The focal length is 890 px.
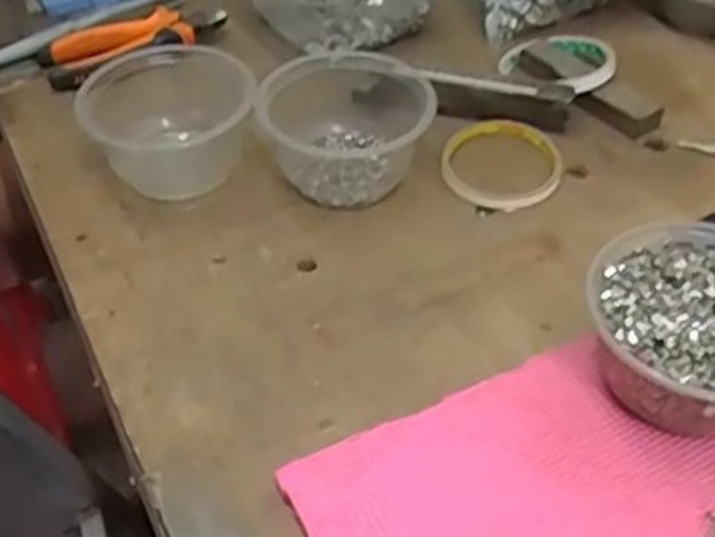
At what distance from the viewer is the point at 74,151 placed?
0.62 metres

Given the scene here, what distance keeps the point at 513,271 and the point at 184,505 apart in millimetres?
242

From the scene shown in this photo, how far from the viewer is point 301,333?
51.7cm

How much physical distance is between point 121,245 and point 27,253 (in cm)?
62.3

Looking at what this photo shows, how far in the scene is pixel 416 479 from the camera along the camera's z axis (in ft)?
1.44

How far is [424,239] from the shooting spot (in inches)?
22.74

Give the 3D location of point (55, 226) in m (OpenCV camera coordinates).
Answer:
(-0.195, -0.027, 0.572)

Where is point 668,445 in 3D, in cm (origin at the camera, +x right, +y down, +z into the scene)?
(15.7, 8.9, 45.3)

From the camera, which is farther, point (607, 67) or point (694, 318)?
point (607, 67)

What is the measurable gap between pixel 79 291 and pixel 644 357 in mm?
326

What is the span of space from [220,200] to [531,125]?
230mm

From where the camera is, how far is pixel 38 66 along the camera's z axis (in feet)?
2.31

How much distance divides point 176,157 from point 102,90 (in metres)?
0.09

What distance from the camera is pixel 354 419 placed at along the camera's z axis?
47.4 centimetres

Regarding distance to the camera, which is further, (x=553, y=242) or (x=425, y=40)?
(x=425, y=40)

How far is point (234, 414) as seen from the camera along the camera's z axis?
1.573 feet

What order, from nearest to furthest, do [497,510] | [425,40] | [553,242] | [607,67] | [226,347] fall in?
[497,510]
[226,347]
[553,242]
[607,67]
[425,40]

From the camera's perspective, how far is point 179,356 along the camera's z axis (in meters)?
0.51

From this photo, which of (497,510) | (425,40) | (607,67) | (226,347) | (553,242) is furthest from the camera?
(425,40)

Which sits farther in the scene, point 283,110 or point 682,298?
point 283,110

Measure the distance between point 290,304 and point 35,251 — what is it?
2.312 feet

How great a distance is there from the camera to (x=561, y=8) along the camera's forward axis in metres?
0.75

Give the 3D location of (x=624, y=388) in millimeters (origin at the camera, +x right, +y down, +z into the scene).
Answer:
(133, 60, 447)
